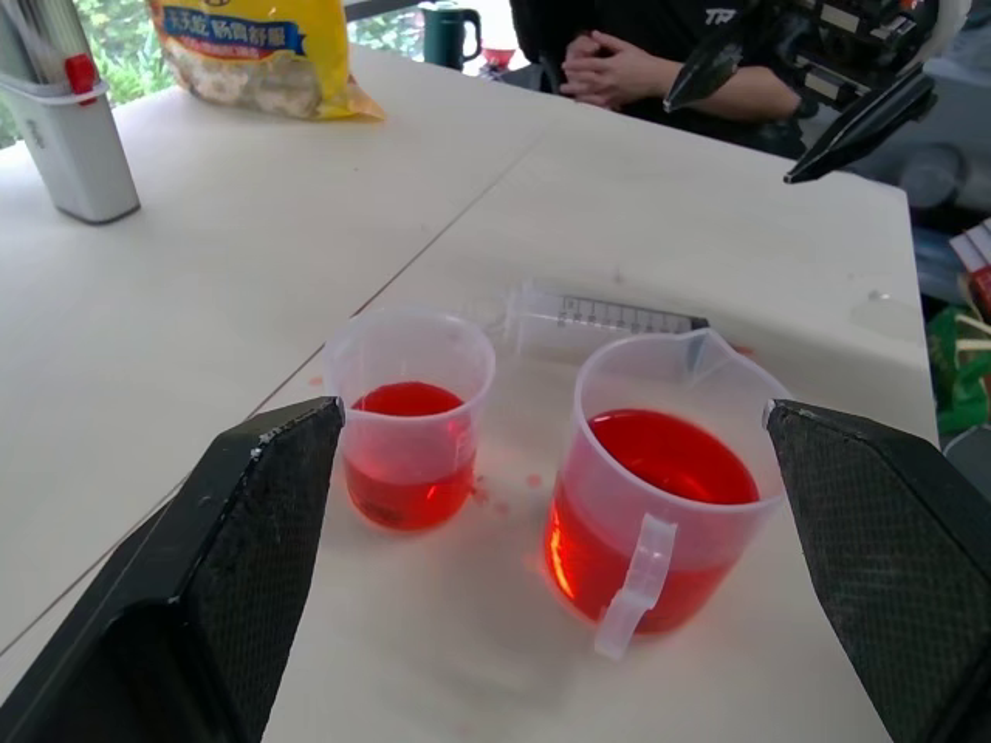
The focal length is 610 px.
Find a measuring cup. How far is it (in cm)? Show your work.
Location: (411, 372)
Opposite edges: (408, 308), (408, 530)
Apparent span = 530 − 308 = 222 px
Real span ≈ 10.6 cm
Distance from the camera = focal length × real span ÷ apparent span = 610 × 10.6 ÷ 222 = 29.1 cm
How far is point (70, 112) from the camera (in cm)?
40.0
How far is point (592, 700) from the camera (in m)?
0.251
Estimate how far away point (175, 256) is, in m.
0.434
